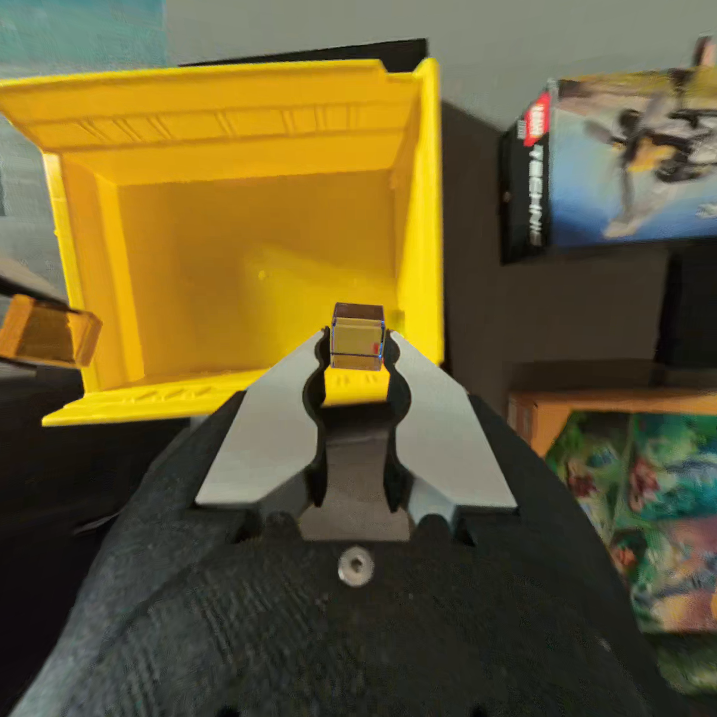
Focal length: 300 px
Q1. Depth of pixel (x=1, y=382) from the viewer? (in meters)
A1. Maybe 0.284 m.

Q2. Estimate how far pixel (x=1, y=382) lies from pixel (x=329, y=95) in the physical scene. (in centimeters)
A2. Looks like 38.3 cm.

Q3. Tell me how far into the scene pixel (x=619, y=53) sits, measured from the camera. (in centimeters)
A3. Maybe 33.1 cm.

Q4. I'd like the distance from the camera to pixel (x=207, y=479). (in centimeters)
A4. Looks like 6.8 cm.

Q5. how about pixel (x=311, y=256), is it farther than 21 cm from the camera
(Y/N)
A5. Y.

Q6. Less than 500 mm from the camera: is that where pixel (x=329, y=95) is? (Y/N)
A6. Y.

